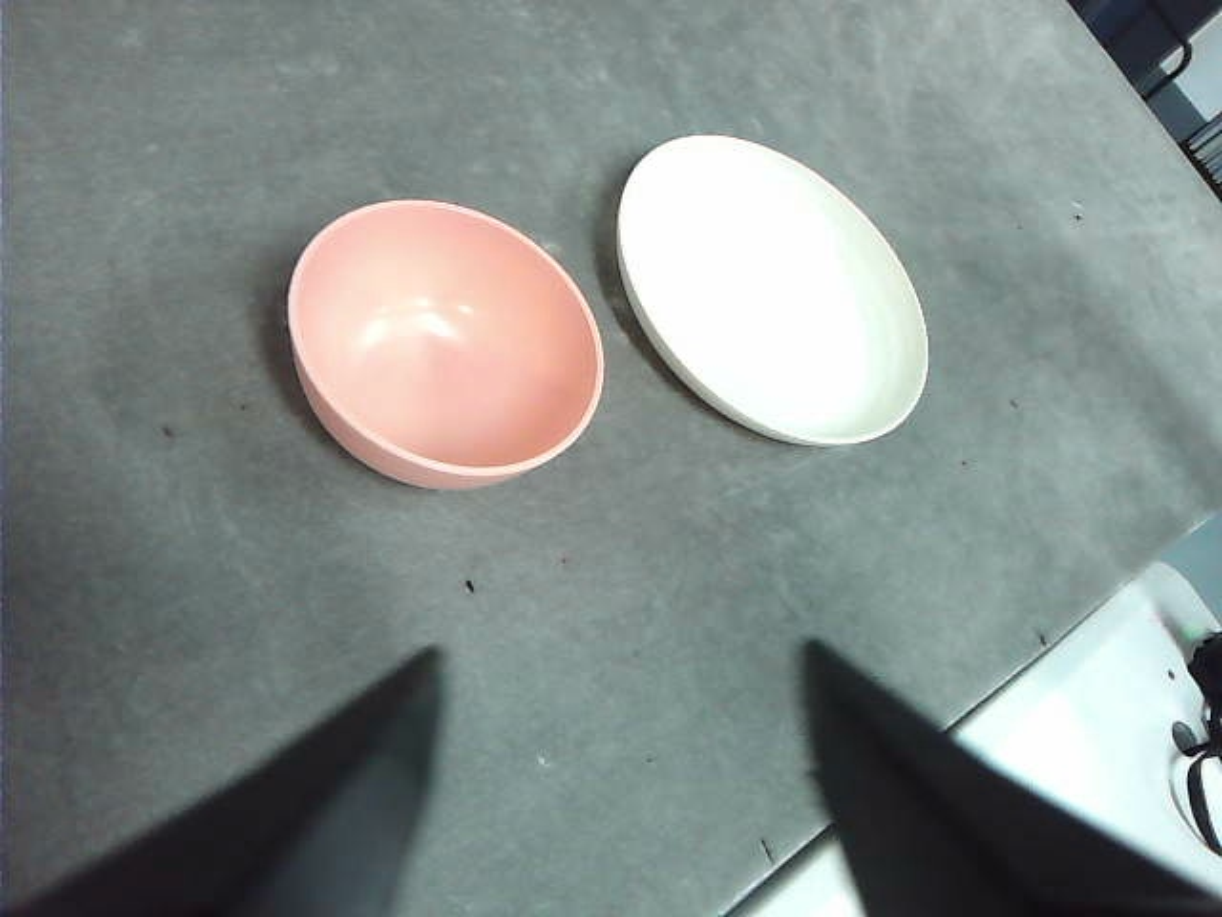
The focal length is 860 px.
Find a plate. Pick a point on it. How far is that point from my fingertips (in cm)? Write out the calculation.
Where the fingertips would meet: at (632, 668), depth ≈ 12.3 cm
Plate: at (772, 283), depth ≈ 50.6 cm
Ahead = object depth - fingertip depth = 50.6 - 12.3 = 38.3 cm
Right of the fingertips ≈ 8.5 cm
Down from the fingertips ≈ -13.2 cm
Straight-line distance = sqrt(ahead^2 + right^2 + down^2) = sqrt(38.3^2 + 8.5^2 + (-13.2)^2) = 41.4 cm
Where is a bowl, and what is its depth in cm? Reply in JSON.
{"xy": [445, 342], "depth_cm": 37.9}
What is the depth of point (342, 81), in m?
0.432
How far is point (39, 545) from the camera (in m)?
0.284
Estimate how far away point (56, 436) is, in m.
0.301
